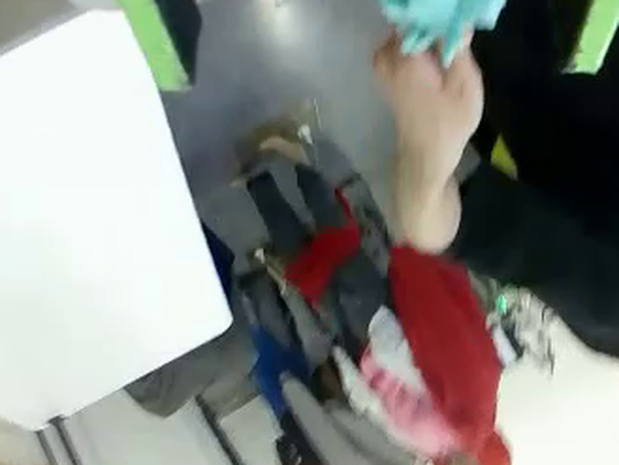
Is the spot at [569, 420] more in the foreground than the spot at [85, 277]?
no

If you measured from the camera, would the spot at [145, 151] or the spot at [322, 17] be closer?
spot at [145, 151]

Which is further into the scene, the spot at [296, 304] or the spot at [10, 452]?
spot at [296, 304]

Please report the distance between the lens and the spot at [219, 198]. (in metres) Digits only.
2.89

